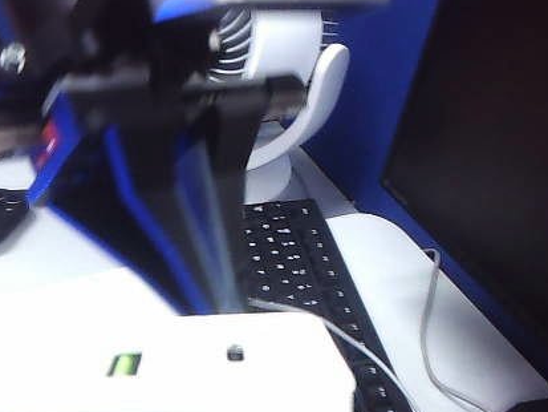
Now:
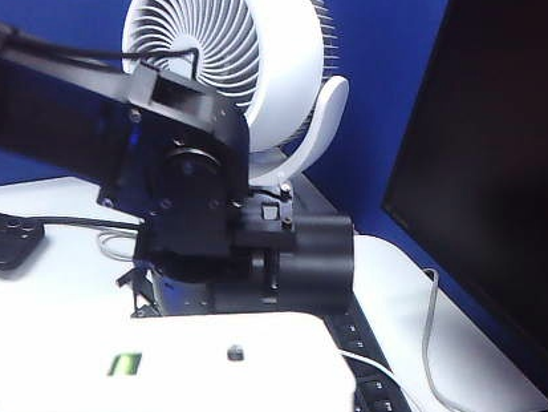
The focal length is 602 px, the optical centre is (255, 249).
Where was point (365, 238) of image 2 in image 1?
[364, 216]
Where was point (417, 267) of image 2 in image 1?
[417, 247]
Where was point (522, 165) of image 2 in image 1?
[530, 138]
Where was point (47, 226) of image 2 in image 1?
hidden
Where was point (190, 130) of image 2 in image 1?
moved
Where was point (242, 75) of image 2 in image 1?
[232, 40]
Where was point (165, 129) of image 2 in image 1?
moved
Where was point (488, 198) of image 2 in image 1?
[493, 174]
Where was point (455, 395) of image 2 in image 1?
[454, 381]
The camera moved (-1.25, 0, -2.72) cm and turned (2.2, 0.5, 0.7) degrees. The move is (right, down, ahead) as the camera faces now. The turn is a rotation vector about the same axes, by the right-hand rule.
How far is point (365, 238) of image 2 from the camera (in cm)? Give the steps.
Same point in image 1: (364, 216)
Lens distortion: small
Without the rotation = (364, 216) rotated by (-2.2, -0.5, -0.7) degrees = (358, 238)
Shift in x = 358 - 365 = -7 px, too small to triangulate
Estimated depth ≈ 72.7 cm
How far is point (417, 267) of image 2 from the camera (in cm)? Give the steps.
Same point in image 1: (417, 247)
Lens distortion: small
Without the rotation = (417, 247) rotated by (-2.2, -0.5, -0.7) degrees = (412, 268)
Shift in x = 412 - 417 = -5 px, too small to triangulate
Estimated depth ≈ 70.3 cm
